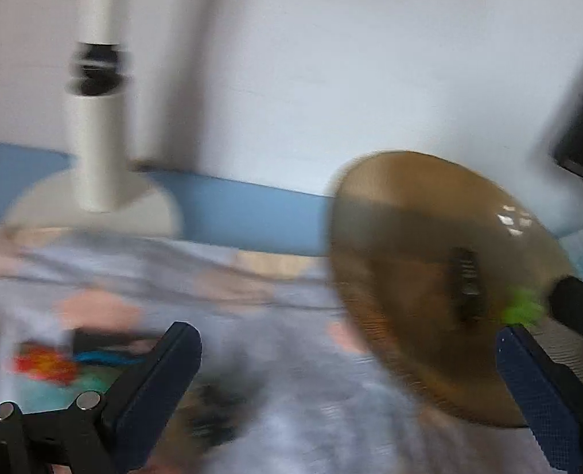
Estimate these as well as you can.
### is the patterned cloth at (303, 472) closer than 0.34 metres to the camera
Yes

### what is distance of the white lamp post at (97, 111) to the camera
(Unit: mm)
Around 215 millimetres

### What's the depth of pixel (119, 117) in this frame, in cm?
Around 23.0 centimetres

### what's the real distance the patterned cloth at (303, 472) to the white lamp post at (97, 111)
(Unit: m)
Around 0.279 metres

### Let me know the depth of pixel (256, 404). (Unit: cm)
Around 22.2 centimetres

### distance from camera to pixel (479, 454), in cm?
Around 21.4 centimetres

